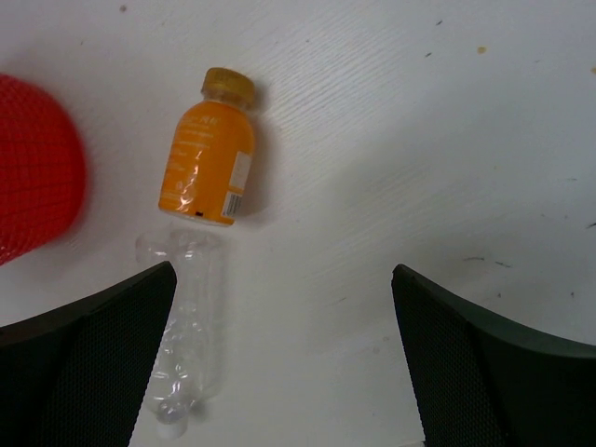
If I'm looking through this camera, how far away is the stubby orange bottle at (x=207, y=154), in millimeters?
about 264 mm
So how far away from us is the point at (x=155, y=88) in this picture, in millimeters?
about 331 mm
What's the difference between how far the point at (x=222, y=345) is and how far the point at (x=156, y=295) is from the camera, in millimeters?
about 243 mm
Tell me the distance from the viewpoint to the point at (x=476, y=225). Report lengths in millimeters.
about 286 mm
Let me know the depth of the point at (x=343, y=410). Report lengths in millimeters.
about 355 mm
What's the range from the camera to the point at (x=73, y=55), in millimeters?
about 346 mm
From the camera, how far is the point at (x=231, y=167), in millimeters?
about 272 mm
